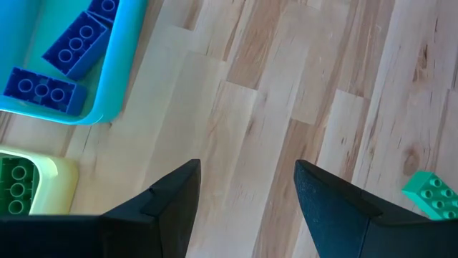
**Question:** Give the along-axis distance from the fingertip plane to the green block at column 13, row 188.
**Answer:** 8.9 cm

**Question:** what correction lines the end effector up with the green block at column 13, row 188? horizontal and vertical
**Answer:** Left by 21.7 cm; down by 7.0 cm

